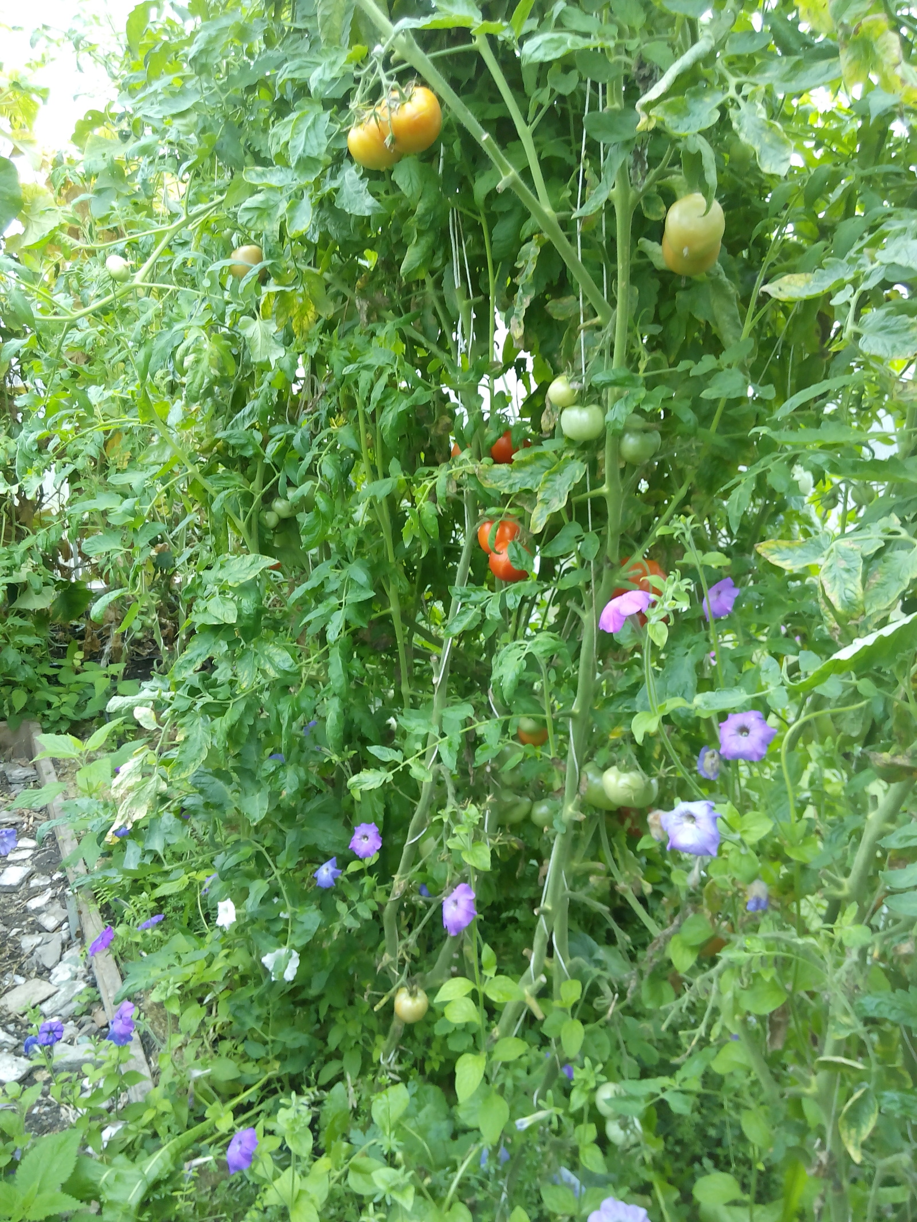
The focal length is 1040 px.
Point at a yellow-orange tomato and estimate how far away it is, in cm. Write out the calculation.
Location: (692, 235)
Opposite edges: (684, 275), (701, 195)
Size in the image = sqrt((701 - 684)**2 + (275 - 195)**2) = 82 px
Actual size ~ 7.3 cm
Depth = focal length * actual size / size in the image = 1040 * 7.3 / 82 = 92.6 cm
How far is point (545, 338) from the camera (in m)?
1.15
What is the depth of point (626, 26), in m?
0.87
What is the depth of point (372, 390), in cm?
119.3
